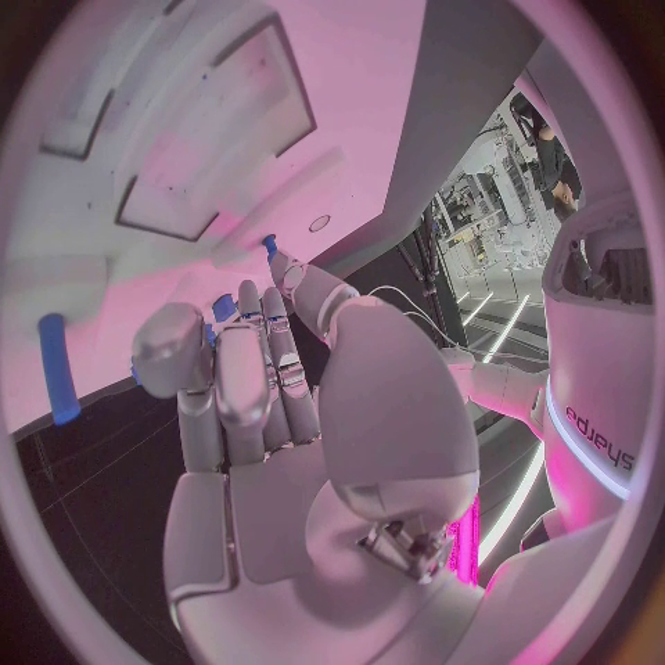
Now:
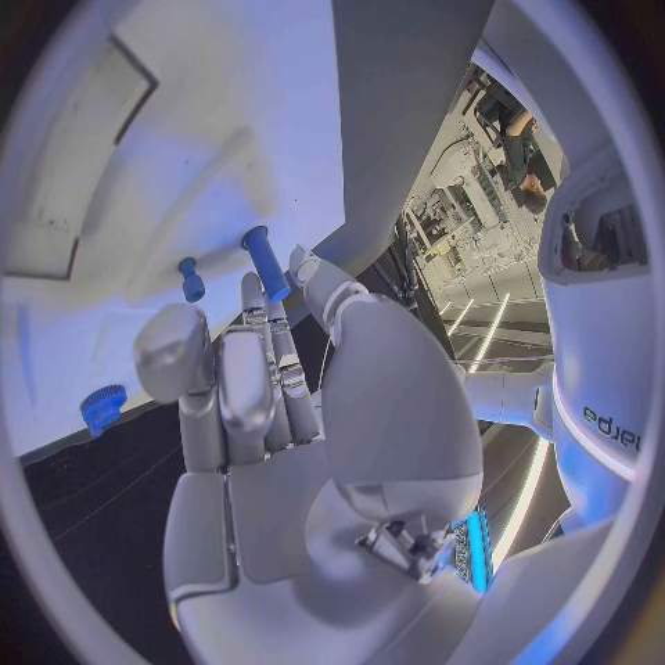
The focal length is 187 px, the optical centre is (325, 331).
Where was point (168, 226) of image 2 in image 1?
[265, 211]
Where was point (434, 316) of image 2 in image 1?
[451, 304]
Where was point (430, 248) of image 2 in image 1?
[453, 233]
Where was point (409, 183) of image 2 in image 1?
[441, 182]
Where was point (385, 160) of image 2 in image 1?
[424, 166]
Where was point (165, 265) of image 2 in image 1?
[251, 238]
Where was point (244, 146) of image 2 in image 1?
[331, 160]
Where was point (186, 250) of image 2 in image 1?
[270, 228]
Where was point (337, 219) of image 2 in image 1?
[376, 210]
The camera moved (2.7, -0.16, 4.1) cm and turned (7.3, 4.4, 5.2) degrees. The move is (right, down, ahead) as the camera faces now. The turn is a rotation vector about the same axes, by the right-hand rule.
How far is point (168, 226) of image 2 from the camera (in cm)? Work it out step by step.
Match in image 1: (265, 211)
Lens distortion: too large to triangulate
Estimated depth ≈ 6.8 cm
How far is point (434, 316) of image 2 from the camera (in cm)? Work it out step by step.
Match in image 1: (451, 304)
Lens distortion: too large to triangulate
Estimated depth ≈ 135.6 cm
